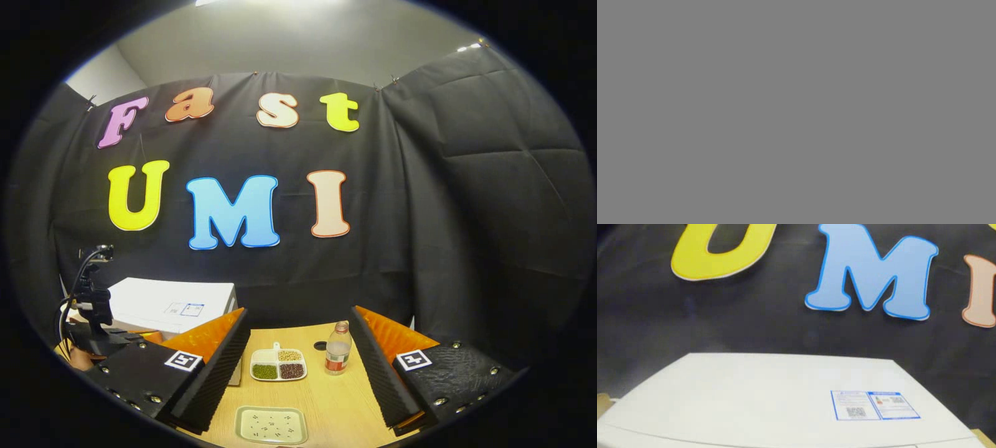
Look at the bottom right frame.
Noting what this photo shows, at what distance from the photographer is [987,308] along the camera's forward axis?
50.9 centimetres

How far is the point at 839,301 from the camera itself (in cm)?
55.5

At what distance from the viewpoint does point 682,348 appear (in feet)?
1.79

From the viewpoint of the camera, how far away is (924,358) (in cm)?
55.4

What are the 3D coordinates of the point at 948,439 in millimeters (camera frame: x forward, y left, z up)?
(128, -129, -98)

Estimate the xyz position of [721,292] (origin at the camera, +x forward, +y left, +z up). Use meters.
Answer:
(0.550, 0.207, 0.141)

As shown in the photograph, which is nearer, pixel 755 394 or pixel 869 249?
pixel 755 394

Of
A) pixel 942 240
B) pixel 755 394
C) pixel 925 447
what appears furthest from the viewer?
pixel 942 240

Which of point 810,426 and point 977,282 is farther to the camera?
point 977,282

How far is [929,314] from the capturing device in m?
0.54

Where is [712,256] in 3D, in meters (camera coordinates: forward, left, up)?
(0.511, 0.241, 0.256)

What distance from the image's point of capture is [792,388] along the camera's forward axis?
244 millimetres

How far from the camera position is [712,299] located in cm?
54.6

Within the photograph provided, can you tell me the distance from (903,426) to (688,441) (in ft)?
0.63

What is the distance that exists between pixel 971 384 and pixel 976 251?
549 mm

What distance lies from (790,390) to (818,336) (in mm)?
349

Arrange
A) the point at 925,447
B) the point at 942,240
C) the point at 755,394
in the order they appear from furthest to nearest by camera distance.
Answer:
the point at 942,240 → the point at 755,394 → the point at 925,447

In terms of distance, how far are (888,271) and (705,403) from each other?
1.788 feet

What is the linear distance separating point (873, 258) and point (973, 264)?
35.5cm

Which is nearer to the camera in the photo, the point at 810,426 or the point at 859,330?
the point at 810,426

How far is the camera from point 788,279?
1.823ft

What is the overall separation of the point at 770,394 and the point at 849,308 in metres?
0.40

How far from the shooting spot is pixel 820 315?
566mm
